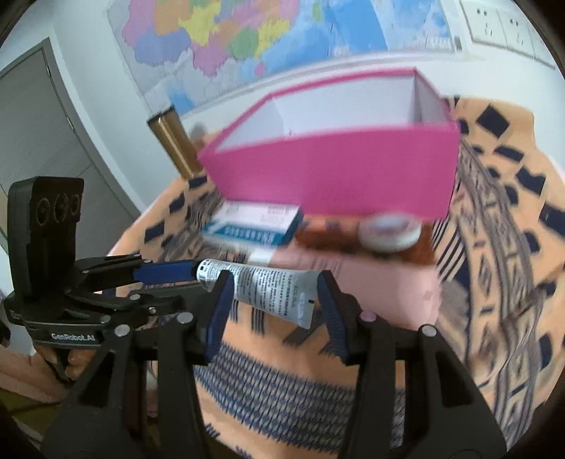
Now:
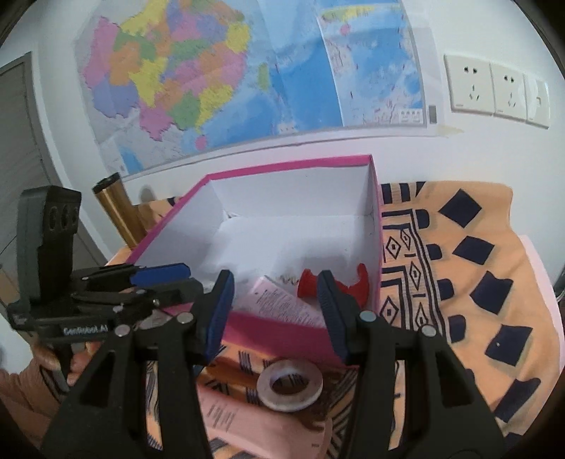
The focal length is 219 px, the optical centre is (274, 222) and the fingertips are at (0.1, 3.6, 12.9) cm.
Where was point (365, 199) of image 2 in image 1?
[414, 106]
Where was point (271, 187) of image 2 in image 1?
[331, 98]
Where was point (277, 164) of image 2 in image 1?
[336, 78]
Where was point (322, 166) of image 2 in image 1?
[376, 77]
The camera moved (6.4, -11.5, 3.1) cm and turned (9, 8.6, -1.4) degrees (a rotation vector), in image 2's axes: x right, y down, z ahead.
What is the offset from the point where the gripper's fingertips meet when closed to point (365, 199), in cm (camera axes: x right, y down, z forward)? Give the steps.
Match in image 1: (414, 106)
Lens distortion: too large to triangulate
Estimated depth ≈ 32.7 cm
Right of the camera ≈ 14.5 cm
Down from the camera ≈ -3.8 cm
From the fingertips = (right, down, depth) - fingertips = (14.5, -3.8, 32.7) - (0.1, 3.6, 12.9) = (14.4, -7.4, 19.8) cm
Between the fingers? no
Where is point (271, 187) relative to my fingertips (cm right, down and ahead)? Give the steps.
Match in image 1: (331, 98)
Lens distortion: too large to triangulate
Estimated depth ≈ 37.4 cm
Right of the camera ≈ -0.6 cm
Down from the camera ≈ -6.1 cm
From the fingertips = (right, down, depth) - fingertips = (-0.6, -6.1, 37.4) - (0.1, 3.6, 12.9) = (-0.7, -9.7, 24.5) cm
Between the fingers? no
